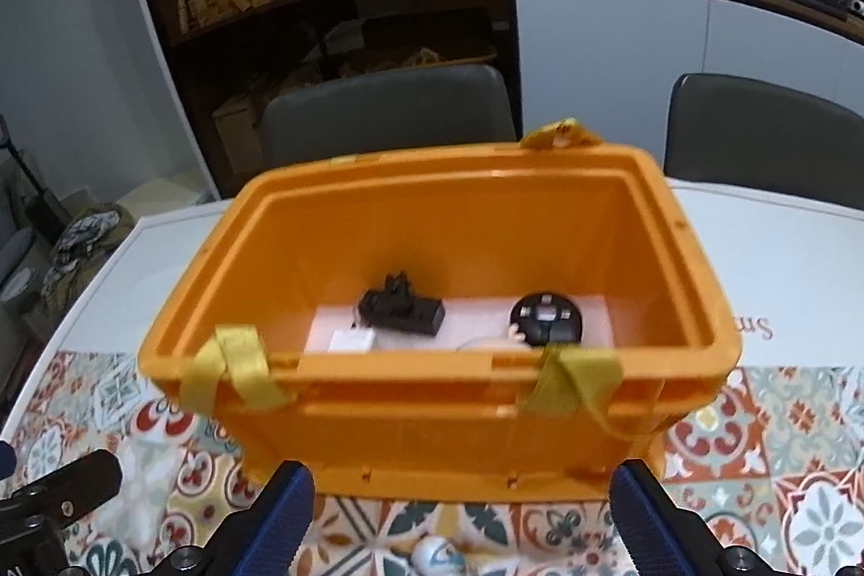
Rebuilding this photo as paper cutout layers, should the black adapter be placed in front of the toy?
no

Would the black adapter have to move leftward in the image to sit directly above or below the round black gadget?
no

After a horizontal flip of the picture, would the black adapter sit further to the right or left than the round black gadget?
right

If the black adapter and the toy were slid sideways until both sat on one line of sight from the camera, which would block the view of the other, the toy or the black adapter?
the toy

